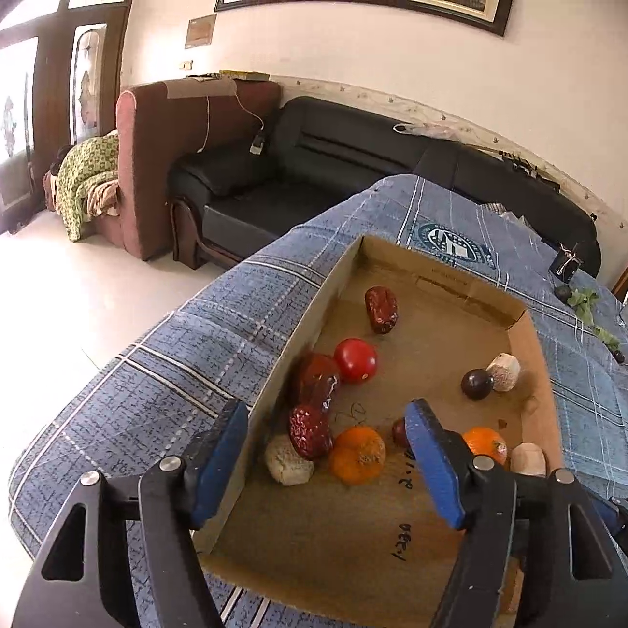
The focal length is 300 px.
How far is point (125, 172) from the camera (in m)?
0.965
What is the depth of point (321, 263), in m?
0.291
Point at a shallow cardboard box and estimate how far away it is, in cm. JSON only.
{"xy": [539, 435], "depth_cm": 18.1}
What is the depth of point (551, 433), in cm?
16.9
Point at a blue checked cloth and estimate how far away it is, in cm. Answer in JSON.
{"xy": [174, 387], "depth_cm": 16.5}
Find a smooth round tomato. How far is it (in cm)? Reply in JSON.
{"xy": [355, 360], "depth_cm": 18.8}
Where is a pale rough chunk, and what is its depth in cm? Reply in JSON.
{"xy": [288, 466], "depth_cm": 13.9}
